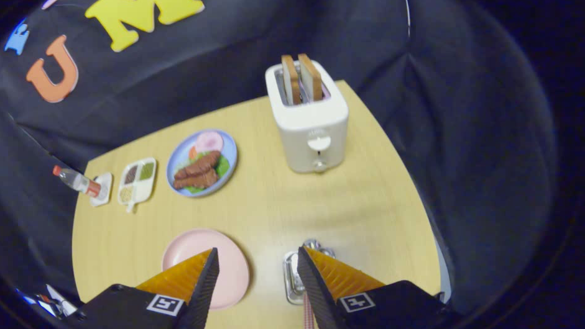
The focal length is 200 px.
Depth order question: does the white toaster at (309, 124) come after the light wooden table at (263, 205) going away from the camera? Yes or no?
No

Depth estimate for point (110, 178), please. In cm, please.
Around 46 cm.

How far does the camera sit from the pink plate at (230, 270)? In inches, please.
Approximately 13 in.

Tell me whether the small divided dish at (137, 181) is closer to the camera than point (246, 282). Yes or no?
No

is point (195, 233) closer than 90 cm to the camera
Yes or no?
Yes

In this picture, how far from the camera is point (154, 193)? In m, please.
The camera is 0.44 m from point (154, 193).

